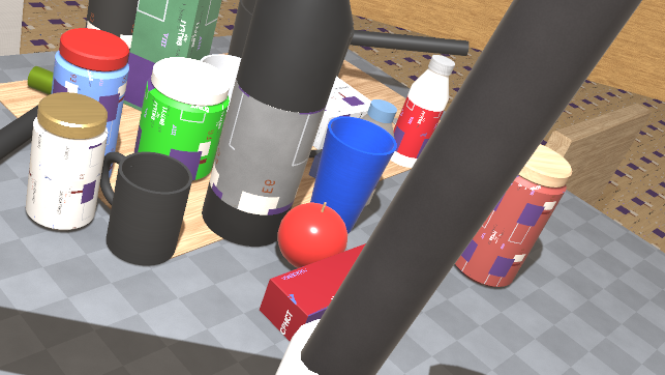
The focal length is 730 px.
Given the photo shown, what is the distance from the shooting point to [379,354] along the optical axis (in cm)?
37.4

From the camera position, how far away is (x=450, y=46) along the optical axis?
42.25 inches

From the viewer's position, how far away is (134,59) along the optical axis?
85.4cm

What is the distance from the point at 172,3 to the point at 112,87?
0.597 ft

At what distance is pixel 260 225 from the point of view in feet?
2.353

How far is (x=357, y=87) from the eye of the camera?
114.6 cm

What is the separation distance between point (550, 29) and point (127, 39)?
674 mm

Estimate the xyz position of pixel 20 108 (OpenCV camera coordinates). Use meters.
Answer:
(-0.351, -0.089, 0.808)

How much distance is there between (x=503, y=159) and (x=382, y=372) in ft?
1.237

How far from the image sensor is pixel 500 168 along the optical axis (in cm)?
31.1

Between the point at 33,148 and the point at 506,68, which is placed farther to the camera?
the point at 33,148

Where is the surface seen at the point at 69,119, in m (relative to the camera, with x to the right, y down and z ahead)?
(-0.221, -0.057, 0.607)

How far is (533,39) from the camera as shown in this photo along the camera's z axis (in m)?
0.285

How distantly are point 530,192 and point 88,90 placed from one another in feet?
1.420

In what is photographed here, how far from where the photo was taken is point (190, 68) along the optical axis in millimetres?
767
